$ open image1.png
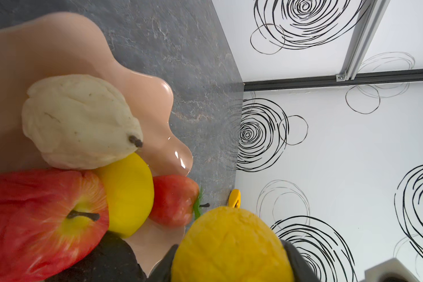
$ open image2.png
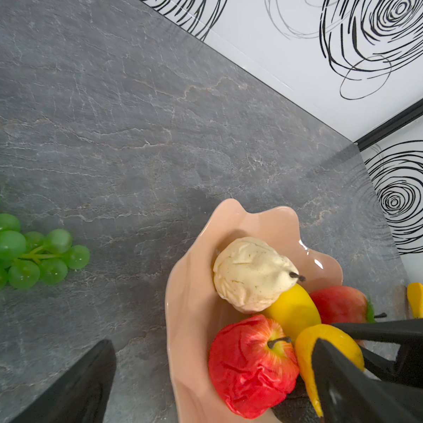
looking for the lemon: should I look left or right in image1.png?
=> left
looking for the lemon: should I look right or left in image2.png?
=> right
